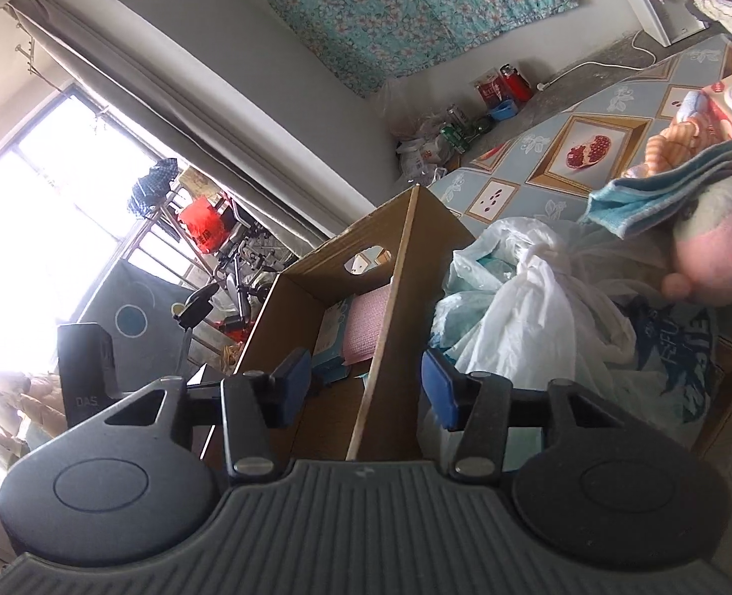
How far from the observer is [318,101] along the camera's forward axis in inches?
63.78

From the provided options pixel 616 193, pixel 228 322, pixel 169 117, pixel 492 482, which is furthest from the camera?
pixel 228 322

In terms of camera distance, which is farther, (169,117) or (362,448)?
(169,117)

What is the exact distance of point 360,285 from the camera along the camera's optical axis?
0.547m

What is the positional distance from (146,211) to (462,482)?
97.50 inches

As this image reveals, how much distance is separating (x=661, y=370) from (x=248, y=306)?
1.887m

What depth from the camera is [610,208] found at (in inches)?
8.51

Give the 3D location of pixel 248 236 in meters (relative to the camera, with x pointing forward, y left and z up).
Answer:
(1.961, 0.636, 0.328)

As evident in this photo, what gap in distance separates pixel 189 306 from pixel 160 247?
0.778 metres

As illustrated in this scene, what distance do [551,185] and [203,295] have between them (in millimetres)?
1997

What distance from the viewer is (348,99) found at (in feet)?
5.761

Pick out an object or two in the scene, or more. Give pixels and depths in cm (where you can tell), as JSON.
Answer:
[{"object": "folded blue towel", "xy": [661, 194], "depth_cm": 18.3}, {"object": "pink plush toy", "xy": [716, 264]}]

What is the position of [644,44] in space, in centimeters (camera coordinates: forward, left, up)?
(95.6, -116.3, 101.0)

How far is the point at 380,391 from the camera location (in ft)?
0.842

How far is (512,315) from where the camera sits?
8.37 inches

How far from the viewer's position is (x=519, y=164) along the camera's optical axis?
0.472m

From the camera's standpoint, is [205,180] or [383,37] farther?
[205,180]

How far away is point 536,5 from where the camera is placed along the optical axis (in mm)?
1120
